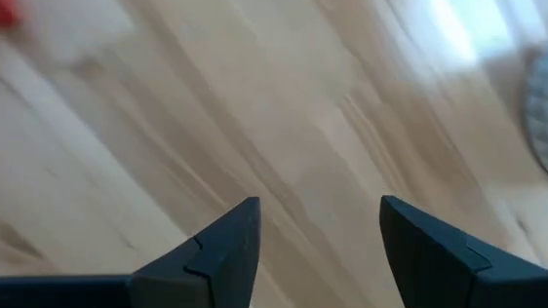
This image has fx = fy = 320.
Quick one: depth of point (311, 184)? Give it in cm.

17.9 centimeters

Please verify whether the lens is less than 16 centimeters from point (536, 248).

no

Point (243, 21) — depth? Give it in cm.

16.8 centimeters

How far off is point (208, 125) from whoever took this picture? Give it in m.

0.161 meters

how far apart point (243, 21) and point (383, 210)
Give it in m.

0.123 meters

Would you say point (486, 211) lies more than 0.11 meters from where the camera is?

yes

